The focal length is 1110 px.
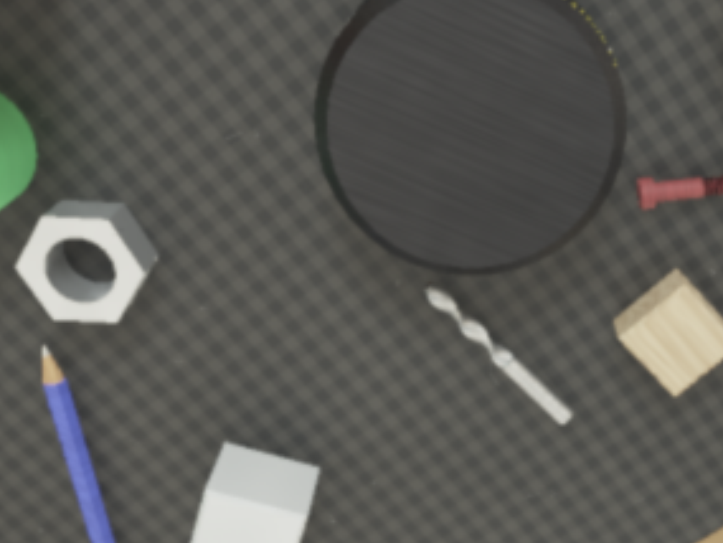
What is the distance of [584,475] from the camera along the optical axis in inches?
14.71

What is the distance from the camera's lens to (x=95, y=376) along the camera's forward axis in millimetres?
377

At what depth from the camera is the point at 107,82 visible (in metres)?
0.34

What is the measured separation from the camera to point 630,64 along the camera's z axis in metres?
0.33
